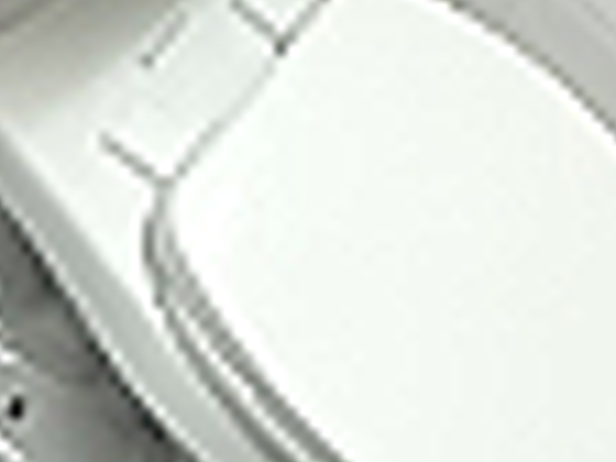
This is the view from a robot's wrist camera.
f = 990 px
> Let me know how far beyond the surface at (302,203) the surface at (500,104) sits along the viewing direction. No need to be exact.
12 centimetres.
> Could you estimate how far the toilet near (159,49) is from the camera? No need to be exact.
I'd estimate 58 centimetres.
> depth from camera for the surface at (577,258)
No need to be exact.
62 centimetres or so.
> What's the distance from my viewpoint to the surface at (126,60)? No need to be exact.
About 57 centimetres.
> How far does the surface at (137,335) lie from the point of view of this shot? No need to be exact.
About 50 centimetres from the camera.
> Estimate the camera's range to the surface at (489,148). No need to be exact.
63 centimetres or so.
